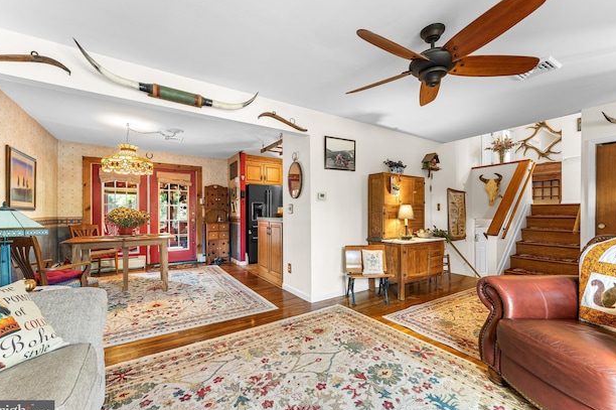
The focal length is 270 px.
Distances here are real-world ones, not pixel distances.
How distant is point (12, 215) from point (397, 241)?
369 centimetres

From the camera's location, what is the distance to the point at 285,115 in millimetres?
3246

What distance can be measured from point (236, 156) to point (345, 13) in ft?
14.8

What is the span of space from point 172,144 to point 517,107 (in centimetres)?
546

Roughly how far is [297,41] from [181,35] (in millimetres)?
855

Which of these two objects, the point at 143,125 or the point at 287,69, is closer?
the point at 287,69

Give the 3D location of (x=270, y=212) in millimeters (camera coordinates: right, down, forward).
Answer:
(-827, 156, 5792)

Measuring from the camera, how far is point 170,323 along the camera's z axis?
108 inches

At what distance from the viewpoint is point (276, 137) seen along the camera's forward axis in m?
4.66

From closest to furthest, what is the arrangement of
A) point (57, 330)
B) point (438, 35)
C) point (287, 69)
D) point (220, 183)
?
point (57, 330)
point (438, 35)
point (287, 69)
point (220, 183)

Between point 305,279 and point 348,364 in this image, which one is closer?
point 348,364

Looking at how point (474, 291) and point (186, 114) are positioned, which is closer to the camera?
point (186, 114)

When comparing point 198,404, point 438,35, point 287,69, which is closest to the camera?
point 198,404

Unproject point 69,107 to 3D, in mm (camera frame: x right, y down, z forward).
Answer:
(-2911, -1192, 3250)

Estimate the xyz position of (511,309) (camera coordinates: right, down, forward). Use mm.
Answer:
(1314, 676, 1711)

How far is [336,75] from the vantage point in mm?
2549

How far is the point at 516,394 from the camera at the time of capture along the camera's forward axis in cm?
169

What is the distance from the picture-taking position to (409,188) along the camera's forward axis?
4.09 m

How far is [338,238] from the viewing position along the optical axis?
369 centimetres

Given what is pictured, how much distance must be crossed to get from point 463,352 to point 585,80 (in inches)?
114

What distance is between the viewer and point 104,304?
156 centimetres

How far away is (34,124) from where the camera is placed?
12.1 ft

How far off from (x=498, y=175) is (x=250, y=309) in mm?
5220
